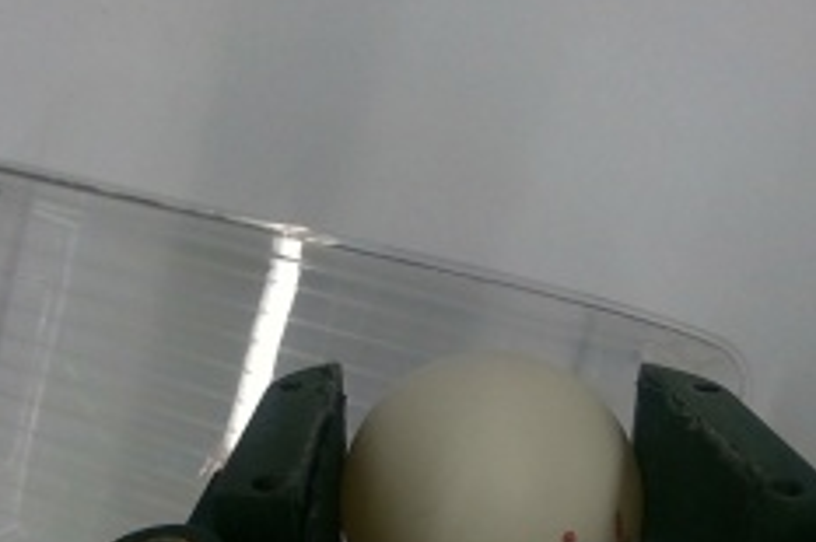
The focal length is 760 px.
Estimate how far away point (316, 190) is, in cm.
25.2
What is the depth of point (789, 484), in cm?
7.0
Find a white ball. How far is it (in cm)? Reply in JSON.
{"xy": [488, 501], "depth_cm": 7.6}
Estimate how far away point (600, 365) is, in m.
0.239
